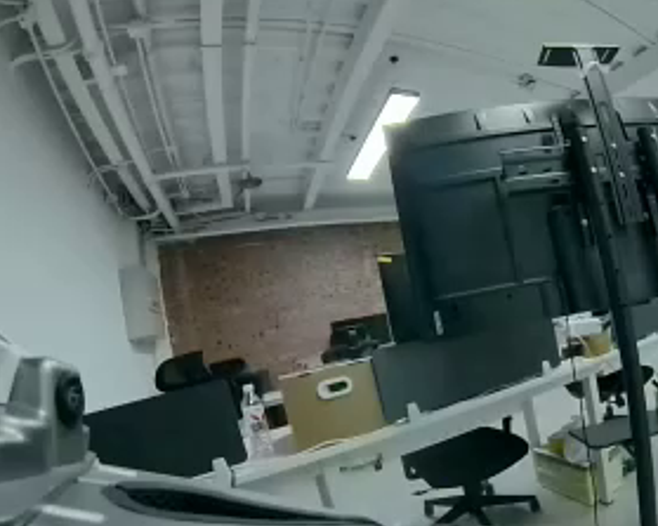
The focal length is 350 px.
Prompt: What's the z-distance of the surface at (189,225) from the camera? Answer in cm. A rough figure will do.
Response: 399 centimetres.

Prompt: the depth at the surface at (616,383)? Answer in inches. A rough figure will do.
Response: 61 inches.

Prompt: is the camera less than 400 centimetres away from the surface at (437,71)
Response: Yes.

